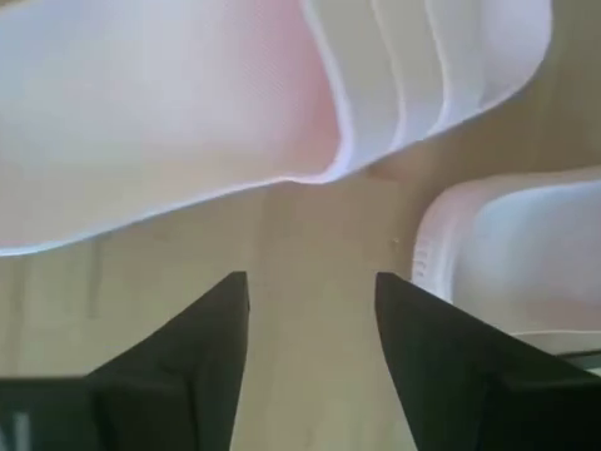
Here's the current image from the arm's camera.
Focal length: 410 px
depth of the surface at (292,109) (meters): 0.180
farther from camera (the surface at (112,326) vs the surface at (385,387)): surface at (385,387)
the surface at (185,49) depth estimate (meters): 0.165
